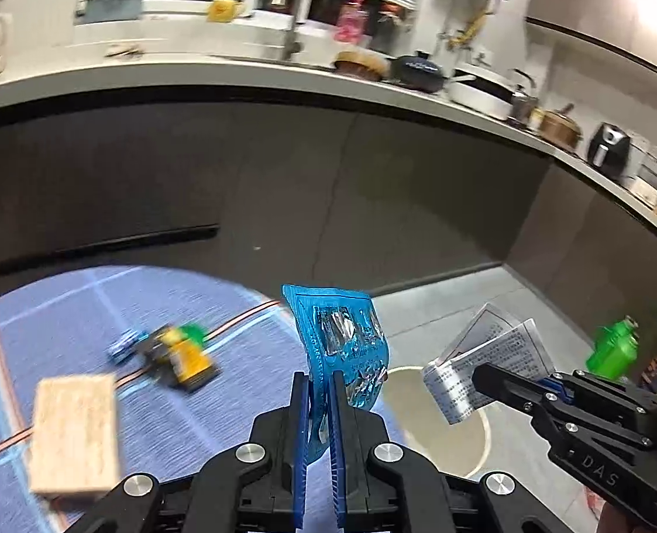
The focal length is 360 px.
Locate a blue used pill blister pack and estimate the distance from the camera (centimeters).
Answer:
(341, 342), 13.8 centimeters

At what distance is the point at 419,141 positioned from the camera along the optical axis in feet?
3.45

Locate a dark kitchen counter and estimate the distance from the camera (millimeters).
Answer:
(268, 169), 846 millimeters

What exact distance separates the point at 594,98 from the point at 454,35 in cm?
107.4

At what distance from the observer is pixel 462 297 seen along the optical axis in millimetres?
1589

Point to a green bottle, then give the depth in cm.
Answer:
(613, 346), 111.9 cm

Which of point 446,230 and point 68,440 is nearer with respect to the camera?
point 68,440

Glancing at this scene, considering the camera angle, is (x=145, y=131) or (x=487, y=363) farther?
(x=145, y=131)

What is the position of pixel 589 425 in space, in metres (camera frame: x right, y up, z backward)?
(0.120, -0.068, -0.119)

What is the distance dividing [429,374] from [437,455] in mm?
432

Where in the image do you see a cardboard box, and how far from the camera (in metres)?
(75,441), 0.192 metres

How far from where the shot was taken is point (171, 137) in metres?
0.67

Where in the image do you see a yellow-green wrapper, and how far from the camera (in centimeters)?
(184, 353), 30.0 centimeters

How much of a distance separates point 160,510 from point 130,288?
0.38 m

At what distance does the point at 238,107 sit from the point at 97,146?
31.1cm

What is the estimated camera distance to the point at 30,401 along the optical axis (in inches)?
8.96

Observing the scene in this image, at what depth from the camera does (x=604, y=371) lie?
1146 millimetres

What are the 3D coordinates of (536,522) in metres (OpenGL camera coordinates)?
(0.043, -0.051, -0.050)

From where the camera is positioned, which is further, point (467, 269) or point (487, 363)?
point (467, 269)

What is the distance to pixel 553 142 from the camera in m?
1.62

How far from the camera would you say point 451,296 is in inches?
62.10

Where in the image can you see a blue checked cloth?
[5,490]

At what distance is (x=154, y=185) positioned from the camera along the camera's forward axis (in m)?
0.71
